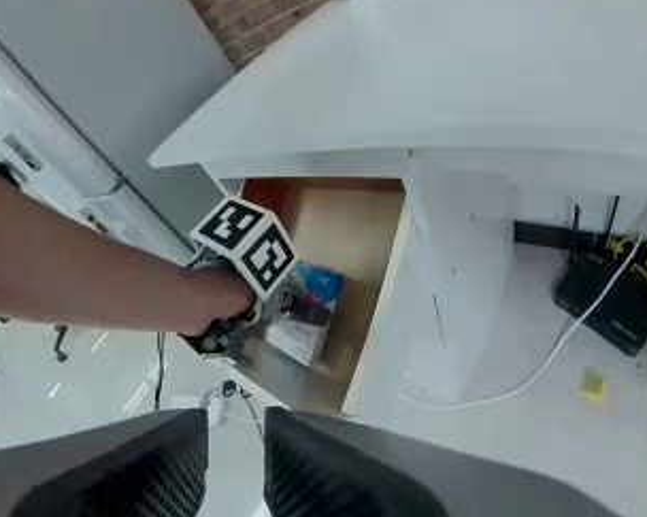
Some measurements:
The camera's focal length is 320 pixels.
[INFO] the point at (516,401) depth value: 0.743m
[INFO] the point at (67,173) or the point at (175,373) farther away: the point at (175,373)
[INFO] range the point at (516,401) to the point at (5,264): 0.967m
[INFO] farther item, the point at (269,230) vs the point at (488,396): the point at (488,396)
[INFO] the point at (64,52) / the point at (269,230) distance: 0.730m
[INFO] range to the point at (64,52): 0.507m
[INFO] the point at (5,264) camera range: 0.144m
